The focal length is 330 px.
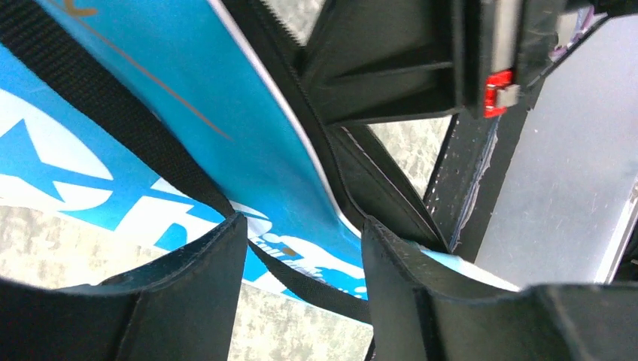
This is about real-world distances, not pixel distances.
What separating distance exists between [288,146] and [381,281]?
0.217 feet

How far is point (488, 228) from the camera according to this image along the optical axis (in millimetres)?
435

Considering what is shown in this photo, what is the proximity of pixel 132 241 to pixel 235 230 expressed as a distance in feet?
0.544

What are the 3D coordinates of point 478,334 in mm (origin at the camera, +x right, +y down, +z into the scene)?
(24, 23, 49)

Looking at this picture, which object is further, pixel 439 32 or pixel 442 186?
pixel 442 186

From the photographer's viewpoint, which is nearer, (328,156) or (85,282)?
(328,156)

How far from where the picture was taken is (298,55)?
128 millimetres

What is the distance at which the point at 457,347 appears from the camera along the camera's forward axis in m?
0.055

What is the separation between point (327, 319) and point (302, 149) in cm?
27.1

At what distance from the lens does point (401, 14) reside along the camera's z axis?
11.3 cm

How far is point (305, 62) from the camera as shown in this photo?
127 mm

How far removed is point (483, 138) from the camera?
0.396 m

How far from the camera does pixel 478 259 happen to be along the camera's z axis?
0.441 metres

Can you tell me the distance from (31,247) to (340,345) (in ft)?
0.997

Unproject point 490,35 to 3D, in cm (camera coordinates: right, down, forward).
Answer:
(5.4, -4.6, 10.0)

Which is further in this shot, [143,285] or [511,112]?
[511,112]

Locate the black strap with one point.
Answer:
[113, 128]

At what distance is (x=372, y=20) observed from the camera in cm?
11.4
